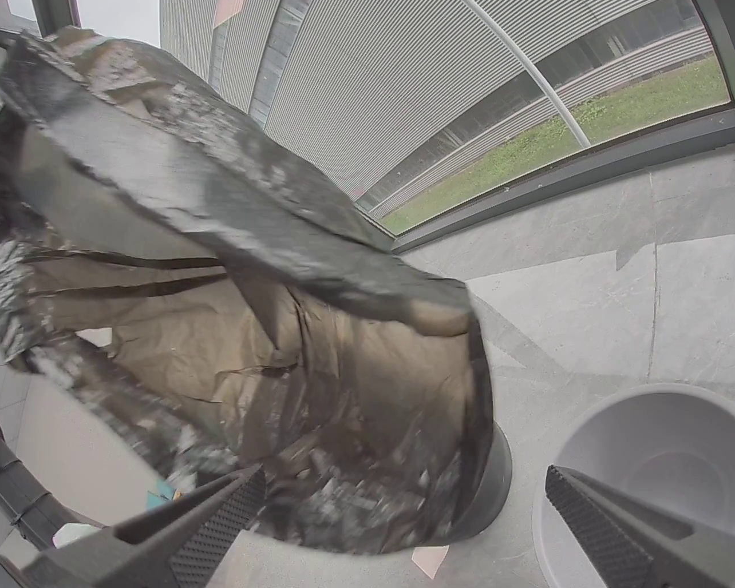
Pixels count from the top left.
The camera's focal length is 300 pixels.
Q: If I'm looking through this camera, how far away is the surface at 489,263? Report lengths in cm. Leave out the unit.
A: 86.8
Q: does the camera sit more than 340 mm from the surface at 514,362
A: Yes.
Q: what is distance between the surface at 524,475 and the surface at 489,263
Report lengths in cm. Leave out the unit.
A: 61.2
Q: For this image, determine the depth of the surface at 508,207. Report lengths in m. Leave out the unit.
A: 0.897
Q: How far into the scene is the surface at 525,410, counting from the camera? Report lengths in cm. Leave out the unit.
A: 52.7
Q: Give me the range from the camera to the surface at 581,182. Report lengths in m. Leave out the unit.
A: 0.668
